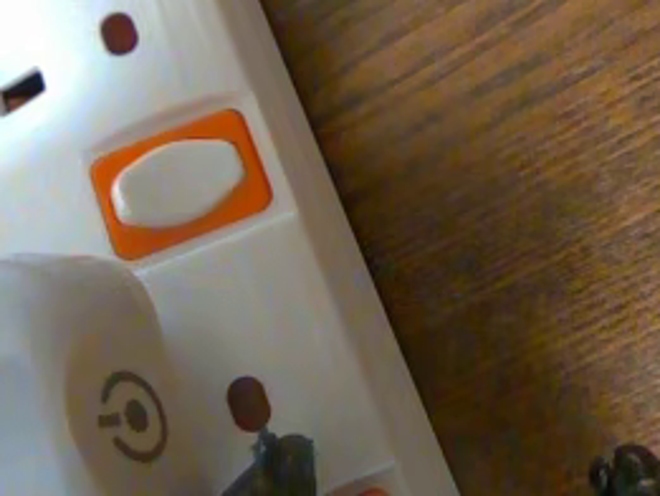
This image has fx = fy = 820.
> Estimate how far the point at (555, 140) lies from the point at (34, 277) in the physical scene. Answer in mm.
Around 73 mm
> Could you check which is nearer to the camera, the point at (236, 444) or the point at (3, 56)?
The point at (236, 444)
> camera to the point at (555, 140) distance pls
Answer in mm.
Around 121 mm
> Given the point at (34, 277) and the point at (251, 62), return the one closer to the camera.
The point at (34, 277)
> Determine the distance from the point at (236, 444) to the point at (251, 62). Answer in mm.
Around 54 mm
> What depth would a depth sensor at the camera report for the point at (89, 393)? Answer in mm.
Around 88 mm
> I'd like the distance from the camera to the point at (56, 186). Answer in mm.
Around 122 mm
